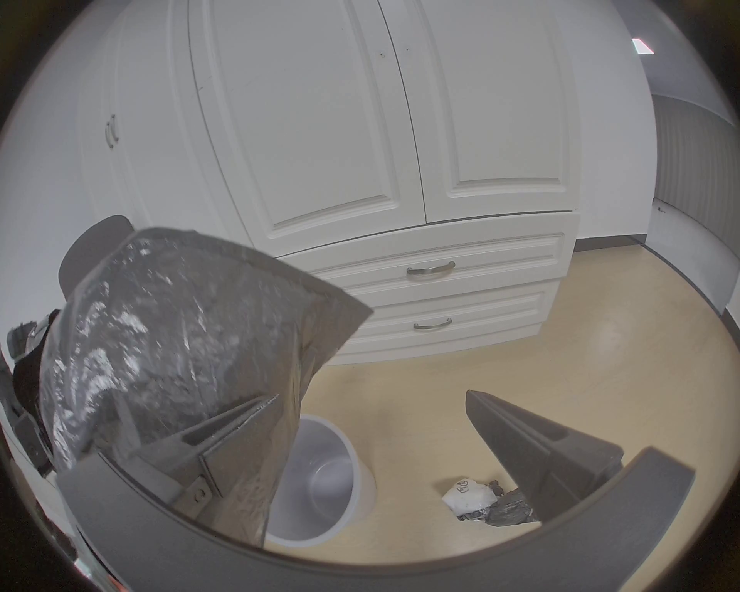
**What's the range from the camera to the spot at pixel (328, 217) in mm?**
Looks like 395 mm.

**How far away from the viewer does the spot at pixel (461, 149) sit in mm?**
301 mm from the camera.

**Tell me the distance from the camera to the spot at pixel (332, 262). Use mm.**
441 mm or so.

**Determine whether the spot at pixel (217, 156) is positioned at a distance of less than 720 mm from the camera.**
Yes

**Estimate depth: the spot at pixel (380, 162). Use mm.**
Looks like 328 mm.

